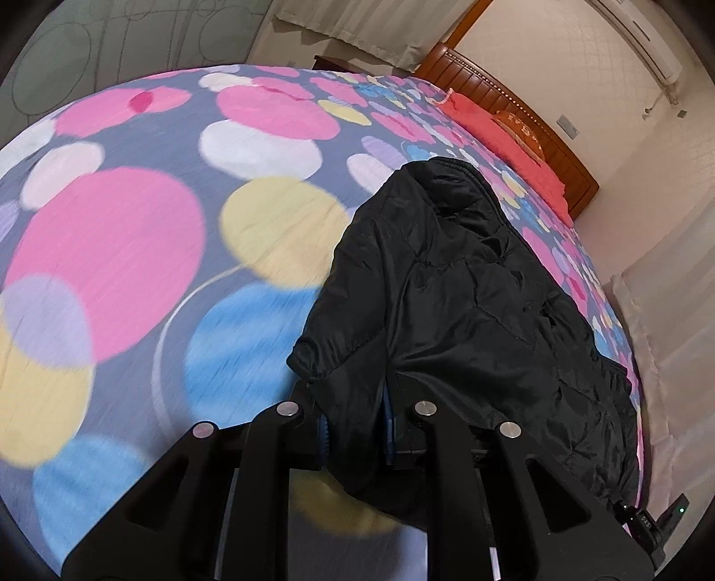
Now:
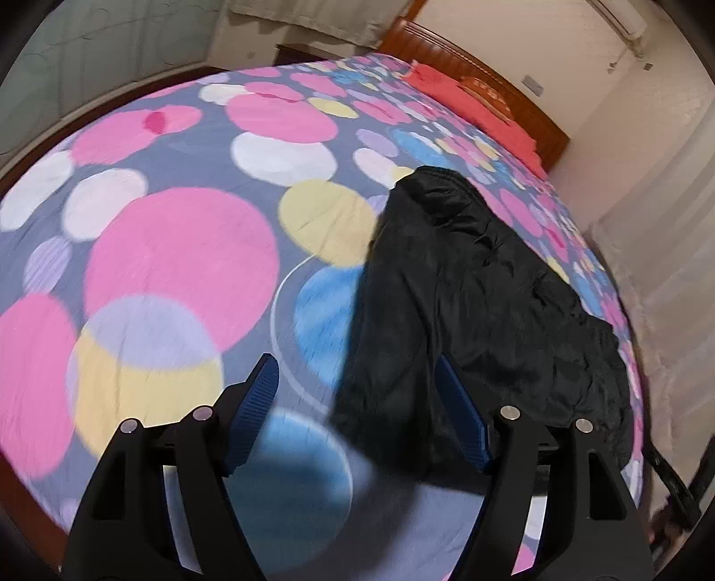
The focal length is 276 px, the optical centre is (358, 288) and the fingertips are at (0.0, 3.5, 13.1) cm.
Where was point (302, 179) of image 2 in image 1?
[269, 174]
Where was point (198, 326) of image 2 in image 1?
[84, 324]
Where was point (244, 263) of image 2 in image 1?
[157, 262]
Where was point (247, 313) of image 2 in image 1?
[137, 322]
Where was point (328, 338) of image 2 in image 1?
[229, 378]
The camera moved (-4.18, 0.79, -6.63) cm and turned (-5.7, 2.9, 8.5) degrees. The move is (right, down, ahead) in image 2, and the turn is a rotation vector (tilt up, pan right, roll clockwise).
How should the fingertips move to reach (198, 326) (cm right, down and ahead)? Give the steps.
Same point in image 1: (84, 324)
Lens distortion: too large to triangulate
Estimated depth ≈ 14.7 cm
Right of the camera ≈ -9.8 cm
Down from the camera ≈ 2.3 cm
Offset = (right, down, depth) − fingertips = (-9.8, 2.3, 14.7) − (0.0, 3.5, 13.1) = (-9.8, -1.2, 1.6) cm
Is that point where the fingertips would close? no
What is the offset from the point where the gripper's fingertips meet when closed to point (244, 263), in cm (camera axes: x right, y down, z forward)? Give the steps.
Same point in image 1: (157, 262)
Lens distortion: too large to triangulate
Estimated depth ≈ 18.5 cm
Right of the camera ≈ -8.2 cm
Down from the camera ≈ -1.7 cm
Offset = (right, down, depth) − fingertips = (-8.2, -1.7, 18.5) − (0.0, 3.5, 13.1) = (-8.2, -5.2, 5.4) cm
Is that point where the fingertips would close? no
